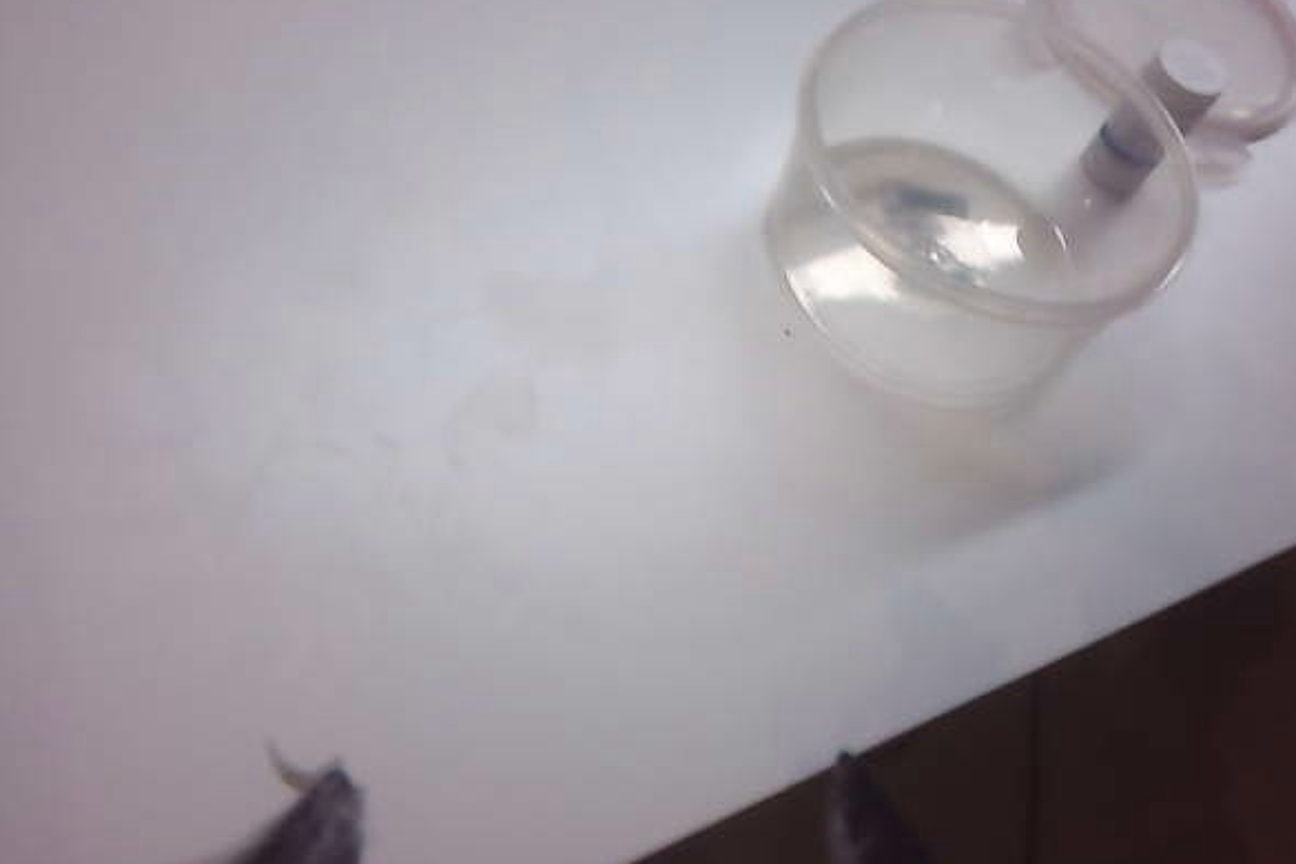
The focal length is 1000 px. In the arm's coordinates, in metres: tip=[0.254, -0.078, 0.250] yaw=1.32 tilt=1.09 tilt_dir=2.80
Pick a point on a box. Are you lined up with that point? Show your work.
Box: pixel (986, 196)
Going straight down, the gripper lands: below the image
Error right in the image ≈ 0.181 m
Error up in the image ≈ 0.313 m
Image right, in the arm's axes = (cos(yaw), sin(yaw)) = (cos(1.32), sin(1.32)) = (0.248, 0.969)
Image up, in the arm's axes = (-sin(yaw), cos(yaw)) = (-0.969, 0.248)
Move = error right × image right + error up × image up = 0.181 × (0.248, 0.969) + 0.313 × (-0.969, 0.248) = (-0.258, 0.253) m
New position = tip + move = (0.254, -0.078) + (-0.258, 0.253) = (-0.004, 0.175) m
Distance to move = √((-0.258)² + 0.253²) = 0.361 m
Lined up (within 0.02 m)? 0.361 ≥ 0.02, so no
